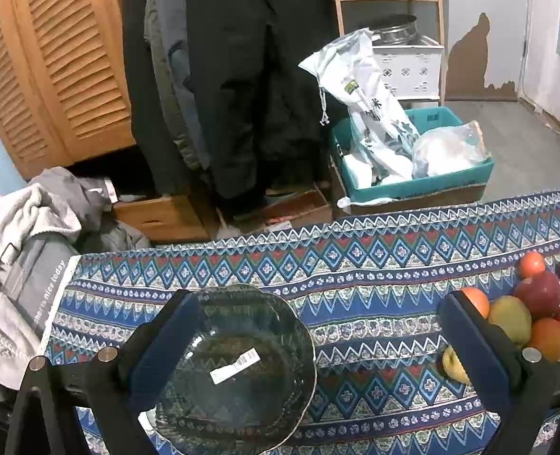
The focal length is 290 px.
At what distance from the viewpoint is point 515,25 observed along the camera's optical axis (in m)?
0.96

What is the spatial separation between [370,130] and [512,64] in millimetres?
1553

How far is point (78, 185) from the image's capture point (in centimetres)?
73.6

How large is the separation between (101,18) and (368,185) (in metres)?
0.75

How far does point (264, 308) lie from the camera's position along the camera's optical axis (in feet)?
1.23

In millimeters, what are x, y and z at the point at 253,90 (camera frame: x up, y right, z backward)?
(273, -60, -542)

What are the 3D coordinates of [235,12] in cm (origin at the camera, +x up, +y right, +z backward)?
(39.7, -9.7, -43.9)

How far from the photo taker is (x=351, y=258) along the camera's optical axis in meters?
0.41

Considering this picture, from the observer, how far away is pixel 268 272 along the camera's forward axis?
0.45m

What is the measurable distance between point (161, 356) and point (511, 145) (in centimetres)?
157.7

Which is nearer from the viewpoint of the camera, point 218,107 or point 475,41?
point 218,107

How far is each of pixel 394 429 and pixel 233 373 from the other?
0.21 m

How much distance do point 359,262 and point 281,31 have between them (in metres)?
0.47

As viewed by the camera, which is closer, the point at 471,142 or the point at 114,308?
the point at 114,308

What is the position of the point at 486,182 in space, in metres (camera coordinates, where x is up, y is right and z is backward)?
(0.098, 0.473, -0.550)

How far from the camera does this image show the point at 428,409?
25.7 cm

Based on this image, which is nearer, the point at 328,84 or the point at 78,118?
the point at 328,84

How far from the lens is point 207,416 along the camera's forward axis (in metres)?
0.32

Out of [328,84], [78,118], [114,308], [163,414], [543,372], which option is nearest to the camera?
[543,372]

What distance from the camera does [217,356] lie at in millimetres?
377

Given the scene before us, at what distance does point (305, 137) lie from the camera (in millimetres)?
652

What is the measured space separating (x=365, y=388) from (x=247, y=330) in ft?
0.58

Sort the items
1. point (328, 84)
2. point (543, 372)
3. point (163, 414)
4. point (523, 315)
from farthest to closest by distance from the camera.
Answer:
point (328, 84)
point (163, 414)
point (523, 315)
point (543, 372)
